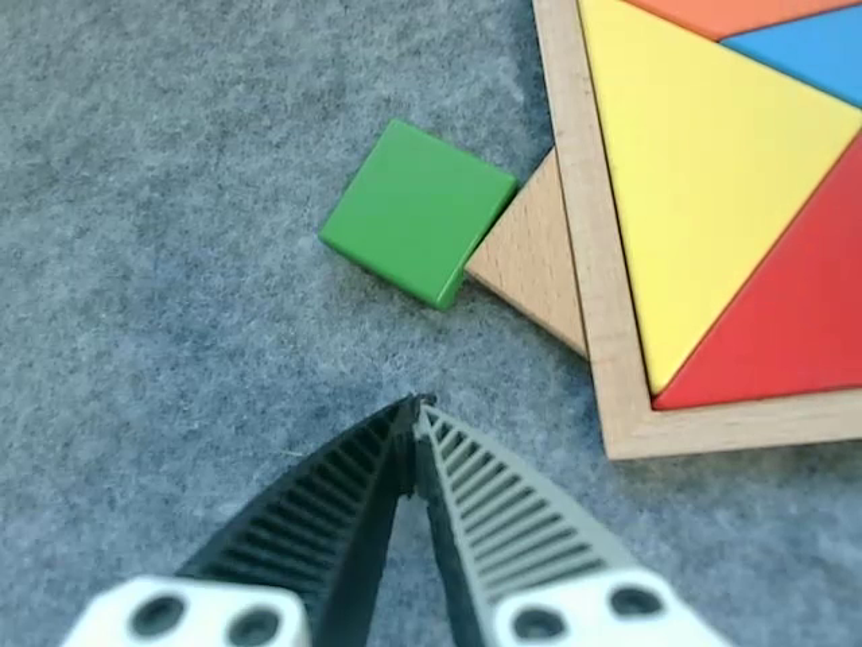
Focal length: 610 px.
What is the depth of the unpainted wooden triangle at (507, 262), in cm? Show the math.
True span: about 2.4 cm
Edge pixels: (465, 269), (571, 253)
Span in the image = sqrt((571 - 465)^2 + (269 - 253)^2) = 107 px
Depth = focal length * true span / span in the image = 610 * 2.4 / 107 = 13.7 cm
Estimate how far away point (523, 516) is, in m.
0.094
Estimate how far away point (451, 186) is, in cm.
14.4
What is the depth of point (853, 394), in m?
0.115
